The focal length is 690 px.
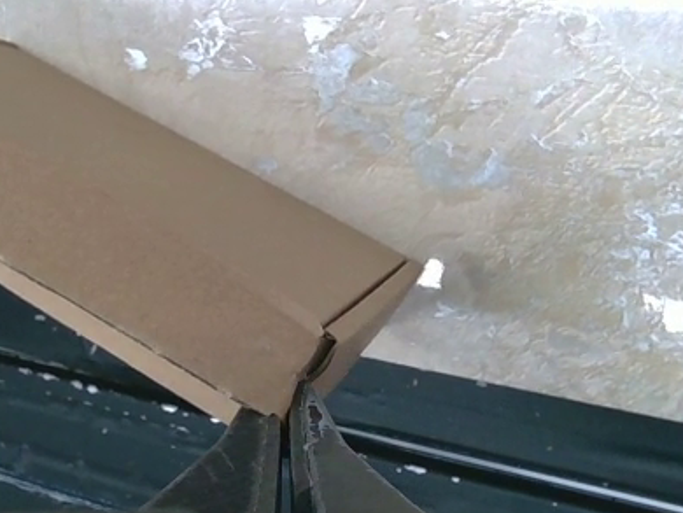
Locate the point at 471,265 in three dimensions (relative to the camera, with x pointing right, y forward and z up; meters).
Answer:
(0.049, 0.264, -0.004)

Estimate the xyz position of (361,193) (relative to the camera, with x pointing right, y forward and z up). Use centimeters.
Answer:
(0.7, 27.0, 2.4)

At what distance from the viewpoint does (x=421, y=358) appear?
27.5cm

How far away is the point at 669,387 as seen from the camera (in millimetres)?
252

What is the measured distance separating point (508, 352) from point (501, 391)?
17 mm

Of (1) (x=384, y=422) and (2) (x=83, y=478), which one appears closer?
(1) (x=384, y=422)

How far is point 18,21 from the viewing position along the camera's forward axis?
296mm

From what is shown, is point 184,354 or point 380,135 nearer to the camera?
point 184,354

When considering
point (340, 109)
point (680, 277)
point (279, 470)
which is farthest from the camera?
point (340, 109)

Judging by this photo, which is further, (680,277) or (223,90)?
(223,90)

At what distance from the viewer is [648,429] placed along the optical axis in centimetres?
26.0

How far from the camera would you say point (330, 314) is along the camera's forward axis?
0.172 metres

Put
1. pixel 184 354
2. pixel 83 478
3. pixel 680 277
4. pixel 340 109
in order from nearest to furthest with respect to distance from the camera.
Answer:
1. pixel 184 354
2. pixel 680 277
3. pixel 340 109
4. pixel 83 478

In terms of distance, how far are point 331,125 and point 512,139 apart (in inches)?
2.62

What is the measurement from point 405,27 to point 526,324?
11.7 cm

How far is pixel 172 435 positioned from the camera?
308mm

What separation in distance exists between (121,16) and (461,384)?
0.664 ft

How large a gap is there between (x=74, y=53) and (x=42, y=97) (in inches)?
2.55

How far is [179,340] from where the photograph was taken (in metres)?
0.147

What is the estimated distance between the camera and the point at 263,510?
0.080 m

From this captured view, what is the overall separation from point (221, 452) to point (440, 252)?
6.94 inches

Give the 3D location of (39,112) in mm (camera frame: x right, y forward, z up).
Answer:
(-94, 212, 45)

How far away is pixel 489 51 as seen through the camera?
250 mm
